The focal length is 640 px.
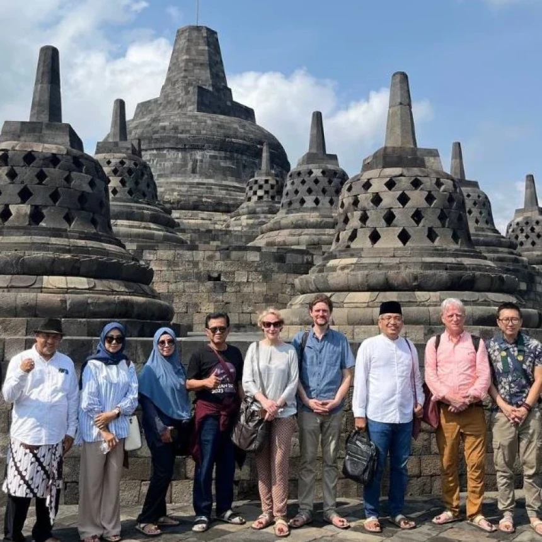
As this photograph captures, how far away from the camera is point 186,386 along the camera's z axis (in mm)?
4836

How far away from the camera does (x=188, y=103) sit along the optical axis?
33.1 metres

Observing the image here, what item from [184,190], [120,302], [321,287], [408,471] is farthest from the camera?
[184,190]

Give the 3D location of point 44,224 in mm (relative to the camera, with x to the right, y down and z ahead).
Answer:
(-2716, -563, 7668)

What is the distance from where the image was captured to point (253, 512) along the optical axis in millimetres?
5266

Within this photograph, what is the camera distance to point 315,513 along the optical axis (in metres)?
5.14

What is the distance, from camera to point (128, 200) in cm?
1888

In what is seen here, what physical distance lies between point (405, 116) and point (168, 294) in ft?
21.7

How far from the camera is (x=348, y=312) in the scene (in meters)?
7.82

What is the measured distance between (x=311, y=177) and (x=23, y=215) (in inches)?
524

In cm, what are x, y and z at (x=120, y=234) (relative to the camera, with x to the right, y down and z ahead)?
(-401, -96, 1700)

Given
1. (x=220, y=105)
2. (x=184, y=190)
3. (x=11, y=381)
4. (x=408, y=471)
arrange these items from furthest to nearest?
(x=220, y=105) > (x=184, y=190) > (x=408, y=471) > (x=11, y=381)

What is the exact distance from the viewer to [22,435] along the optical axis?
4.33 metres

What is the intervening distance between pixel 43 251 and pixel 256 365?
11.9ft

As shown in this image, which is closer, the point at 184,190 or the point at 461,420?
the point at 461,420

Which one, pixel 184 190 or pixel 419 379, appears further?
pixel 184 190

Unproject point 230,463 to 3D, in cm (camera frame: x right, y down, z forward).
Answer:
(-31, 148, 493)

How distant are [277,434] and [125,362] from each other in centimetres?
125

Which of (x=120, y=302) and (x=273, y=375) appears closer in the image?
(x=273, y=375)

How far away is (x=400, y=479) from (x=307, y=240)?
13.1 meters

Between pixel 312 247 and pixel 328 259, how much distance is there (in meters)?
8.43

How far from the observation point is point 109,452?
179 inches

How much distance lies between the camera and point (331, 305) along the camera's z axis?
5098 millimetres
